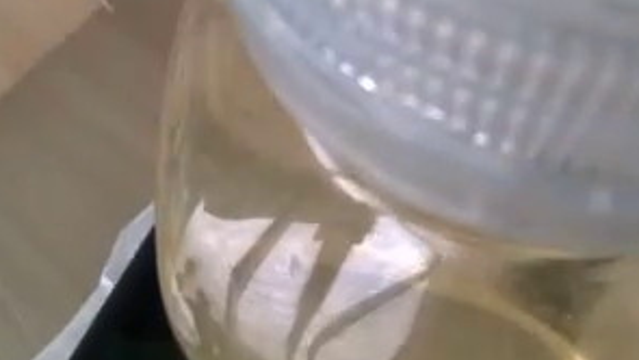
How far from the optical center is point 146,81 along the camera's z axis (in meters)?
0.54

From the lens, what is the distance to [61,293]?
1.440 feet

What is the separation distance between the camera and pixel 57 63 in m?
0.59

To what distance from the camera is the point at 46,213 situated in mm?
488

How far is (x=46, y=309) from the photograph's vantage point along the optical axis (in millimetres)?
436

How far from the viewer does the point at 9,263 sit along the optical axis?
0.47 metres

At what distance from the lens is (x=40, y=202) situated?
49.8 cm

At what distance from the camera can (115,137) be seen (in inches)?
20.19

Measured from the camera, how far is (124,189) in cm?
47.6
